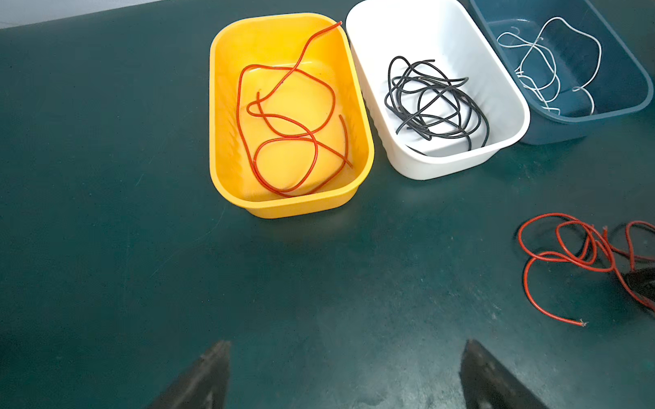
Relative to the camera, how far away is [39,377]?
27.1 centimetres

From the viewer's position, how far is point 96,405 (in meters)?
0.261

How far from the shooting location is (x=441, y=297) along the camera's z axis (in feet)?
0.930

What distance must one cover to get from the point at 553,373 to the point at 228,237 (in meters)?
0.358

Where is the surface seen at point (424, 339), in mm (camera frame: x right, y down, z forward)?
(98, 128, 270)

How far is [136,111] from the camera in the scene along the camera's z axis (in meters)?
0.384

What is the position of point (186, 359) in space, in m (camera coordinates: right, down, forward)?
(-0.135, 0.140, 0.272)

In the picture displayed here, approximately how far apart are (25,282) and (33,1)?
1.355 feet

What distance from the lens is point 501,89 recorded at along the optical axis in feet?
1.042

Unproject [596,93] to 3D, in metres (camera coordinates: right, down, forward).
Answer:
(0.371, -0.143, 0.353)

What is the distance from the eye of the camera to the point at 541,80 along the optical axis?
38.5cm

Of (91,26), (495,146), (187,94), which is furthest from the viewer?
(91,26)

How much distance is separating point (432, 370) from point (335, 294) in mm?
116

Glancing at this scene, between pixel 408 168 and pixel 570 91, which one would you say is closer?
pixel 408 168

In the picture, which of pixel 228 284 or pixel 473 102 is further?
pixel 473 102

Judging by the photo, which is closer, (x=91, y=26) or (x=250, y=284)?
(x=250, y=284)

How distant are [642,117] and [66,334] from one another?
29.26 inches

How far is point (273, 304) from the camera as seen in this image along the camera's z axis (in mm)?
287

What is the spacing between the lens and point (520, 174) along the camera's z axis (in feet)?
1.093

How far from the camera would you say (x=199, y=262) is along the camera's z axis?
30.6cm

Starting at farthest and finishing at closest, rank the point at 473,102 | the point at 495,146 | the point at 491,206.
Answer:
the point at 473,102
the point at 491,206
the point at 495,146

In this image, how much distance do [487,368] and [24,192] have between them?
0.486 metres

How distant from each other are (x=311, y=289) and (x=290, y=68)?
290mm
